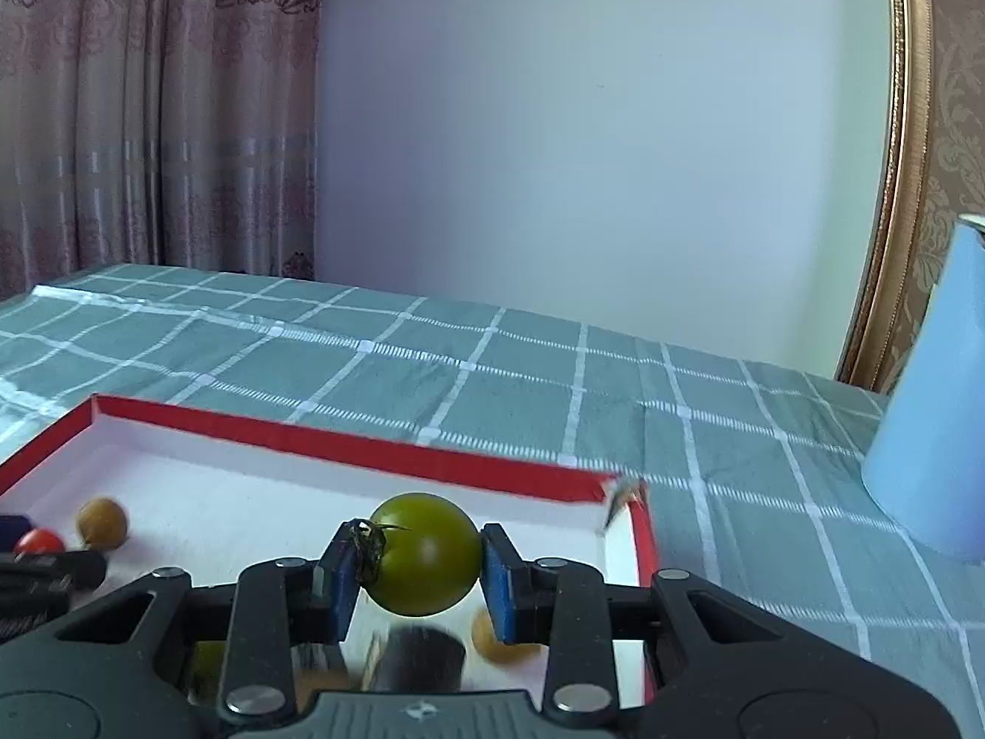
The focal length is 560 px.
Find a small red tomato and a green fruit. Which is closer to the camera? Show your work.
Small red tomato: pixel (27, 540), depth ≈ 20.2 cm
Green fruit: pixel (427, 550), depth ≈ 12.4 cm
Compare the depths: 12.4 < 20.2
Closer: green fruit
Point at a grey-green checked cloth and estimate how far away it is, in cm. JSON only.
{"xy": [745, 453], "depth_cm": 36.3}
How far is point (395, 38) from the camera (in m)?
1.04
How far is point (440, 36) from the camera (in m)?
1.00
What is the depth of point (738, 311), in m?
0.89
